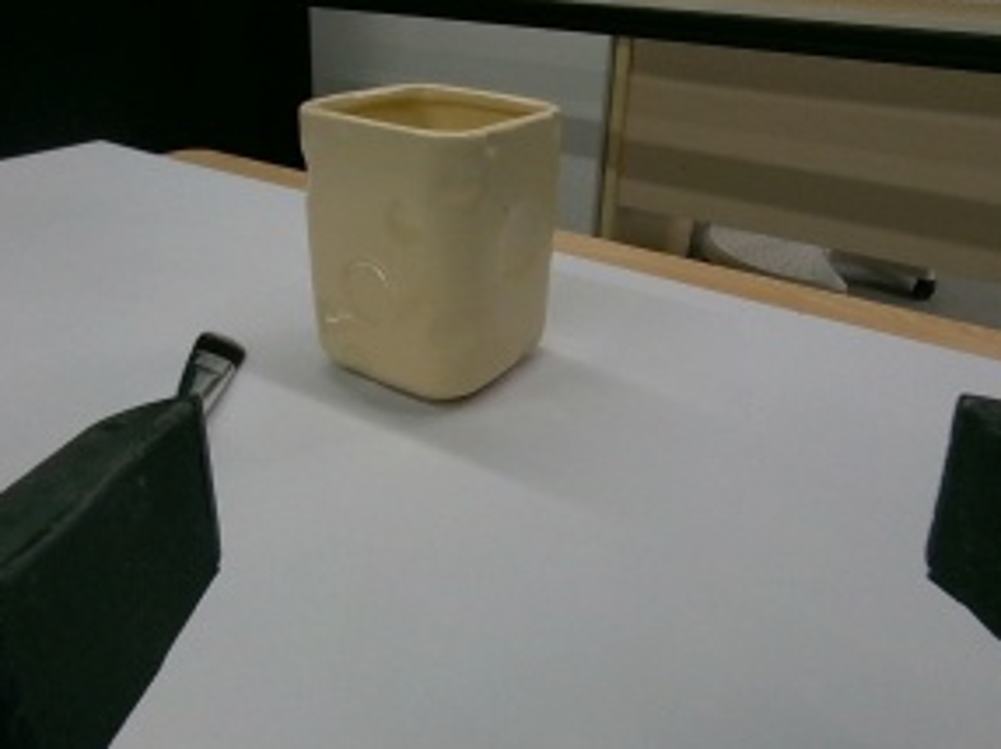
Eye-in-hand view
Measured across, the cup comes to 3.8 inches.
Looking through the camera, the cup is about 10.0 inches away.
